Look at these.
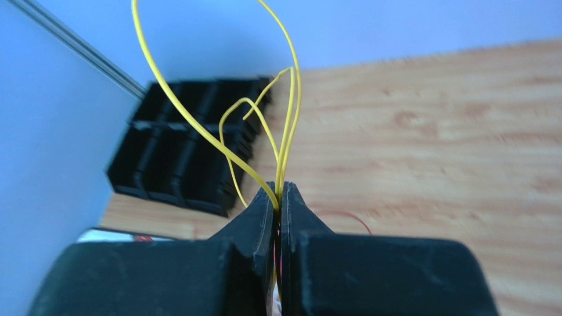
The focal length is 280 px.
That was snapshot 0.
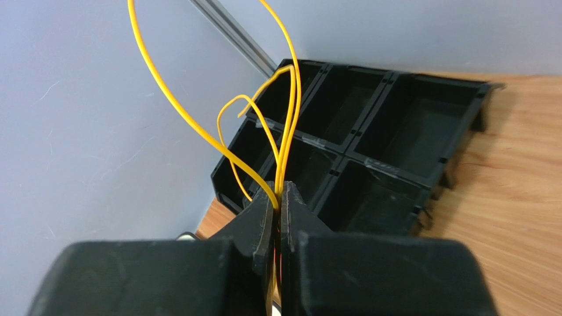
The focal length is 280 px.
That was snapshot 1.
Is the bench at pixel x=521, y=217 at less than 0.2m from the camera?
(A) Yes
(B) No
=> (B)
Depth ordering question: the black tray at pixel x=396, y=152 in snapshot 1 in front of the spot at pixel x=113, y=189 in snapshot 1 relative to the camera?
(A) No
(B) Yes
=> (B)
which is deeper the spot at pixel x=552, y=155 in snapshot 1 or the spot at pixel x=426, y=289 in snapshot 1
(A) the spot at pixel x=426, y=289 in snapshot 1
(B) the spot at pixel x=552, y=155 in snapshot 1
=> (B)
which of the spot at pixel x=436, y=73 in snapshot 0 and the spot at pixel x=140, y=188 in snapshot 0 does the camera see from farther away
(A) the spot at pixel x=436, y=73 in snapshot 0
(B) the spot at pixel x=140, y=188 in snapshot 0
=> (B)
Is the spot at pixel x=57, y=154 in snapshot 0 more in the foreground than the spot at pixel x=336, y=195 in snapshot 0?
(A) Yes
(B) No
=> (B)
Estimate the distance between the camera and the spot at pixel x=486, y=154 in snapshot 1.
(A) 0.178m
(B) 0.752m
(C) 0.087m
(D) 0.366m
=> (D)
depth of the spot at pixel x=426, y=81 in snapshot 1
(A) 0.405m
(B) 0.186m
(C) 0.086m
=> (A)
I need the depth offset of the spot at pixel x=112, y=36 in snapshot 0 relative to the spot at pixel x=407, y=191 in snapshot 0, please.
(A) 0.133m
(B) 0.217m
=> (B)
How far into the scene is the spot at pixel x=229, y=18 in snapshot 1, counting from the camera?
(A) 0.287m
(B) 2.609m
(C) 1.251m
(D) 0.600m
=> (D)
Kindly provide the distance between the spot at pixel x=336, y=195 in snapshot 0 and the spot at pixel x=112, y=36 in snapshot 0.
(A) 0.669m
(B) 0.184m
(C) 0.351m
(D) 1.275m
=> (A)
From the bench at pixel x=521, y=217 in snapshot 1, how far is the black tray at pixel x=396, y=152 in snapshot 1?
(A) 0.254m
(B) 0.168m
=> (B)
